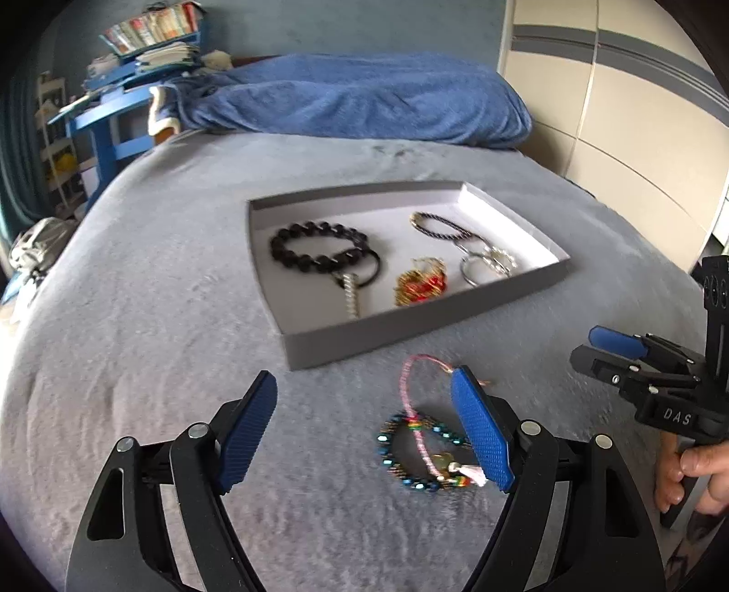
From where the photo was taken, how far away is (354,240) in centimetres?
26.5

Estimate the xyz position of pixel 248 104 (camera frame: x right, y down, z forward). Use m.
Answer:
(-0.373, -0.634, 0.681)

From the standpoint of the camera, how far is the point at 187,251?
0.24 metres

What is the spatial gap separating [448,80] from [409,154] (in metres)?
0.55

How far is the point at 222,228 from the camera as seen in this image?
28.1 cm

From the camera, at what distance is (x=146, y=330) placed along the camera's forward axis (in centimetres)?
16.8

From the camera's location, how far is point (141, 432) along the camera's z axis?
114mm

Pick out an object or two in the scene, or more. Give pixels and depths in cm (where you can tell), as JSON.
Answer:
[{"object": "grey tray", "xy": [409, 331], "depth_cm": 18.3}, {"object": "cream wardrobe", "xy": [638, 137]}, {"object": "dark purple bracelet", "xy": [440, 226]}, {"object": "blue blanket", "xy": [356, 100], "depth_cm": 74.1}, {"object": "dark blue-green bead bracelet", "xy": [410, 460]}, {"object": "chain pendant", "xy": [351, 292]}]

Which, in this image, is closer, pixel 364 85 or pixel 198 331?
pixel 198 331

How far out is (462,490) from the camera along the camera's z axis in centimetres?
11.7

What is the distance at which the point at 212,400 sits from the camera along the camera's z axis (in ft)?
0.47

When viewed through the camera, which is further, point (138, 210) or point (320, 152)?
point (320, 152)

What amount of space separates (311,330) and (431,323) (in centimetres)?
8.6

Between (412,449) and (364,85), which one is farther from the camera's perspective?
(364,85)

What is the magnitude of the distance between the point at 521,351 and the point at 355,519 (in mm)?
164

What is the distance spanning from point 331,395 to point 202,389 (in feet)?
0.27

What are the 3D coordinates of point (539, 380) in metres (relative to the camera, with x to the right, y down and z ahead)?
(0.127, 0.057, 0.170)

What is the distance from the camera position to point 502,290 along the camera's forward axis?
20.2cm
